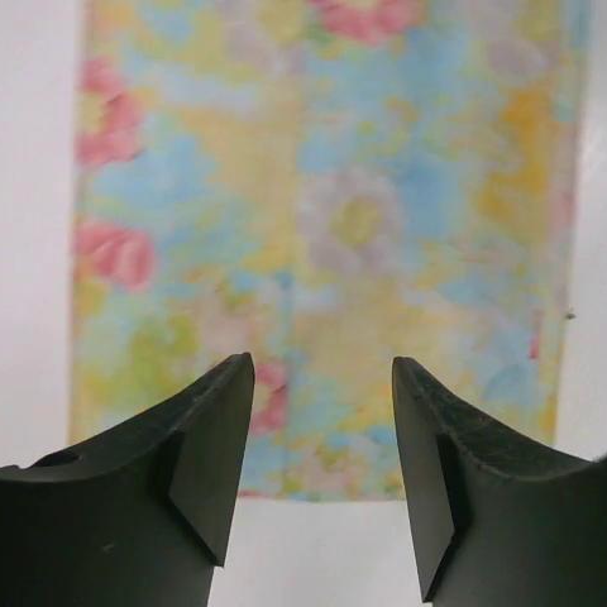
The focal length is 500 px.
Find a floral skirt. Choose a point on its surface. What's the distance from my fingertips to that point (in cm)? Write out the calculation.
Where the fingertips would meet: at (320, 364), depth ≈ 14.9 cm
Floral skirt: at (324, 215), depth ≈ 22.9 cm
Ahead = object depth - fingertip depth = 22.9 - 14.9 = 8.0 cm
Right of the fingertips ≈ -0.1 cm
Down from the fingertips ≈ -6.0 cm
Straight-line distance = √(ahead² + right² + down²) = √(8.0² + (-0.1)² + (-6.0)²) = 10.0 cm
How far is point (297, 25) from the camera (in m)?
0.212
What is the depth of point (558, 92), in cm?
21.7
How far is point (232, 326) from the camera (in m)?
0.242
